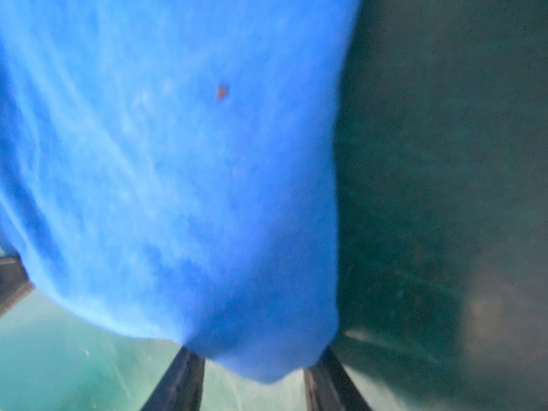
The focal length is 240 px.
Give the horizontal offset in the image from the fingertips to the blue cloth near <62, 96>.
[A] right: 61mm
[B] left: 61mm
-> [B] left: 61mm
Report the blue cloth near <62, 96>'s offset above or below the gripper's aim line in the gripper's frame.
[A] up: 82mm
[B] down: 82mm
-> [A] up: 82mm
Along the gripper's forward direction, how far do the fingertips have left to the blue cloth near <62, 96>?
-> 27mm.
